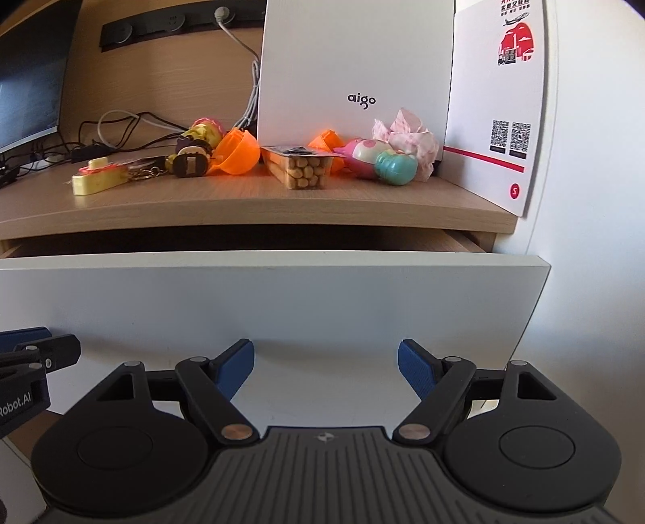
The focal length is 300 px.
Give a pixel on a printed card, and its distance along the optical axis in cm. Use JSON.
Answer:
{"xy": [496, 113], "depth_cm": 20.9}

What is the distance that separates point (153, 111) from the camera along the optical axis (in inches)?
22.40

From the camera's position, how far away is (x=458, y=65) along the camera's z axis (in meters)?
0.25

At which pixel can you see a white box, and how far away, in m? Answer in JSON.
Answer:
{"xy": [355, 68], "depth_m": 0.256}

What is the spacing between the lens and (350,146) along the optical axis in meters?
0.24

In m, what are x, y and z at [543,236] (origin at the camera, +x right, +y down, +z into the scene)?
(0.162, -0.028, 0.183)

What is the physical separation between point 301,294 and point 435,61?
1.012 ft

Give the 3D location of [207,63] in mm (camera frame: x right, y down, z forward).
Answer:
(-285, -500, 538)

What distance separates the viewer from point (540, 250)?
0.19m

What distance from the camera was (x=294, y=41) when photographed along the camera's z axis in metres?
0.23

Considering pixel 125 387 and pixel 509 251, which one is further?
pixel 509 251

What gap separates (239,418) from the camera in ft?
0.20

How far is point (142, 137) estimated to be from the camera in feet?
1.95

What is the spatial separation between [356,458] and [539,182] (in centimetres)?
22.9

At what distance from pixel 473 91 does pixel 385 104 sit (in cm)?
9.6

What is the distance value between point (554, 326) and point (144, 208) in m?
0.29

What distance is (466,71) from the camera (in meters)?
0.24

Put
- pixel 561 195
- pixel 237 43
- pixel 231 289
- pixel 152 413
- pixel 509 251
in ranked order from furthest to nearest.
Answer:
pixel 237 43 → pixel 509 251 → pixel 561 195 → pixel 231 289 → pixel 152 413

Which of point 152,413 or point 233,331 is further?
point 233,331
